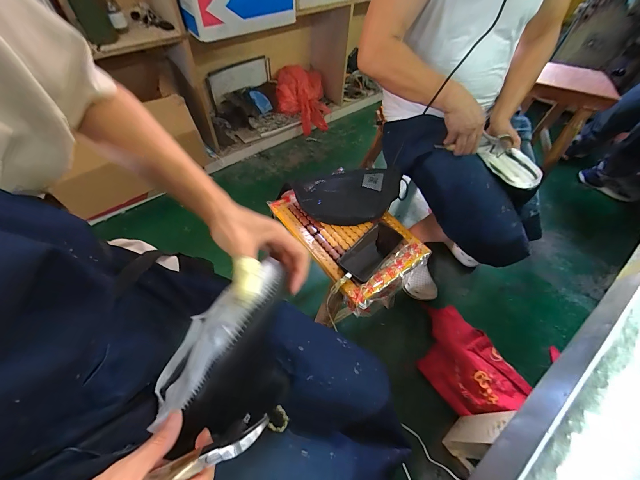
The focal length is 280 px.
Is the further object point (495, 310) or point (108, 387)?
point (495, 310)

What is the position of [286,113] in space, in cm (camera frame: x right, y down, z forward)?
(-18.9, -70.8, 155.5)

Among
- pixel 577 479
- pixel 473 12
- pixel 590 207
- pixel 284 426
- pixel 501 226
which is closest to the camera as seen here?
pixel 577 479

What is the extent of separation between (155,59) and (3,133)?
1.151 meters

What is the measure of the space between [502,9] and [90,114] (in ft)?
2.509

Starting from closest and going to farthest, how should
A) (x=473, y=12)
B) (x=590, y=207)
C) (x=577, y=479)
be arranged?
(x=577, y=479) → (x=473, y=12) → (x=590, y=207)

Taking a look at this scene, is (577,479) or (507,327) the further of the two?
(507,327)

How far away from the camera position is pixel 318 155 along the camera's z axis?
151.1 centimetres

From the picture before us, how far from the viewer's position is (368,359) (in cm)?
47.1

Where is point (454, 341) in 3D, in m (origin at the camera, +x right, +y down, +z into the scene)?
(0.477, 0.360, 0.988)

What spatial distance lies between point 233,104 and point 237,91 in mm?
99

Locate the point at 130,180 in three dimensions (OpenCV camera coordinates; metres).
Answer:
(-0.728, -0.227, 1.070)

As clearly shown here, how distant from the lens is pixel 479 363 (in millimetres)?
940

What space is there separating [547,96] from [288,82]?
3.919ft

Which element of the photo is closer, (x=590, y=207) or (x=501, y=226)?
(x=501, y=226)

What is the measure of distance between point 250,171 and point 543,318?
4.804ft

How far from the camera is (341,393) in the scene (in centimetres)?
41.4

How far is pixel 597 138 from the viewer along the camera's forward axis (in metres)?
1.523

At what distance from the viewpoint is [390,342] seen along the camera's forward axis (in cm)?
100.8

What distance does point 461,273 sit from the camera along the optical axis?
3.861 feet

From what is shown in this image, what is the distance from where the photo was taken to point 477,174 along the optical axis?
0.742 m

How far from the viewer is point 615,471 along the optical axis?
257 millimetres

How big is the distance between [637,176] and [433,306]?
1.268 metres
